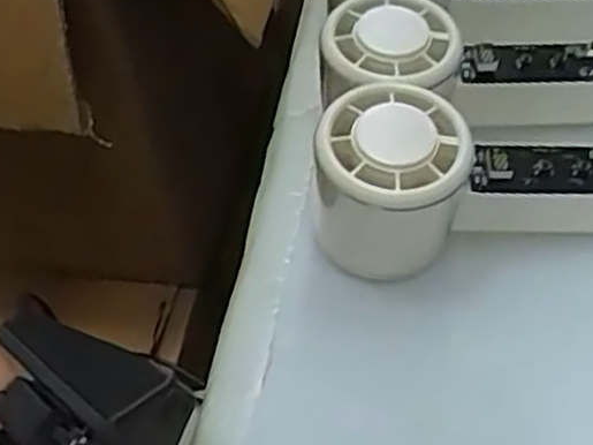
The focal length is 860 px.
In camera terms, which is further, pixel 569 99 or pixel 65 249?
pixel 65 249

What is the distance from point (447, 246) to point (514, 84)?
0.074 meters

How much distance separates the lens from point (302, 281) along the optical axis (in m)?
0.345

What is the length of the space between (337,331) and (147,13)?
0.288 metres

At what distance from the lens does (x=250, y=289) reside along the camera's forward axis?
348 mm

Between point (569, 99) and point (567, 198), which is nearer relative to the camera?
point (567, 198)

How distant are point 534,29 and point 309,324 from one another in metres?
0.190

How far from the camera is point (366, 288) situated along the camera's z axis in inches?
13.26

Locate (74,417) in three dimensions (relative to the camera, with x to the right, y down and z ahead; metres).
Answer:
(-0.067, 0.058, 0.257)

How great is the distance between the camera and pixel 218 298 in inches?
31.12

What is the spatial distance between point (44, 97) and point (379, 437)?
12.87 inches

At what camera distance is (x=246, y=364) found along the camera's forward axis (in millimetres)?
324

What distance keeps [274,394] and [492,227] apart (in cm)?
10.9

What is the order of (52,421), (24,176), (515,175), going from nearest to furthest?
(52,421), (515,175), (24,176)

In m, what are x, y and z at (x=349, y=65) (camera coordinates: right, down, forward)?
(0.021, -0.061, 0.336)

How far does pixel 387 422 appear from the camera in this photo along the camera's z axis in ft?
0.974

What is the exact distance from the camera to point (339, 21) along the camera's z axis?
1.168ft

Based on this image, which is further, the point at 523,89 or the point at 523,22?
the point at 523,22

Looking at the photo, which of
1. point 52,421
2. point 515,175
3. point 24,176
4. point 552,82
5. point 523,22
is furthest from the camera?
point 24,176

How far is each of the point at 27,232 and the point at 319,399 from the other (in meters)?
0.584

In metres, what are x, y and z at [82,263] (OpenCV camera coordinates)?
(-0.203, 0.039, 0.820)

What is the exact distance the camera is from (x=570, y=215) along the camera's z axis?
329 millimetres

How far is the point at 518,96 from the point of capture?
1.188ft
